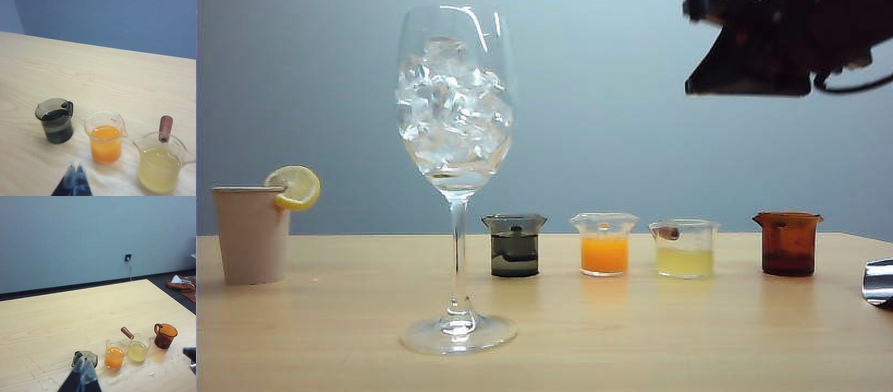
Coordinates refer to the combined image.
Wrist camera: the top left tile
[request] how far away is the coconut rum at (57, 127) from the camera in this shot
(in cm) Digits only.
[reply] 30.9
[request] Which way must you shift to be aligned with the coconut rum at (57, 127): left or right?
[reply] left
